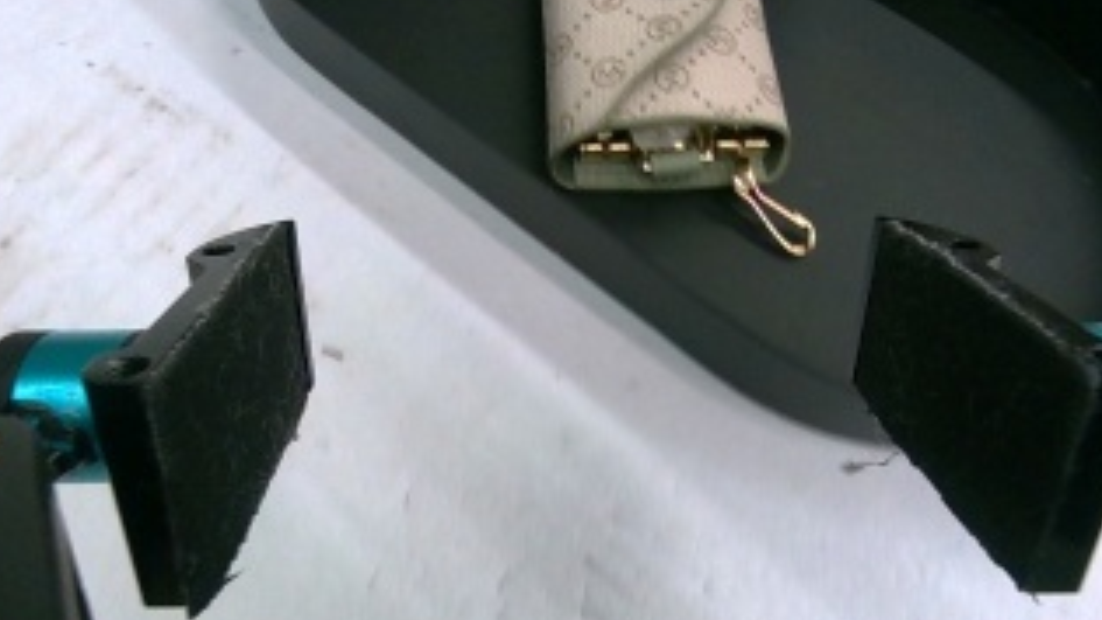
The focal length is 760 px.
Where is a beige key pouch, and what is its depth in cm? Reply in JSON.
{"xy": [662, 36], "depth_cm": 18.5}
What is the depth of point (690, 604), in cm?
16.5
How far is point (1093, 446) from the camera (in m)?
0.072
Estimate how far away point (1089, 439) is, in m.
0.072
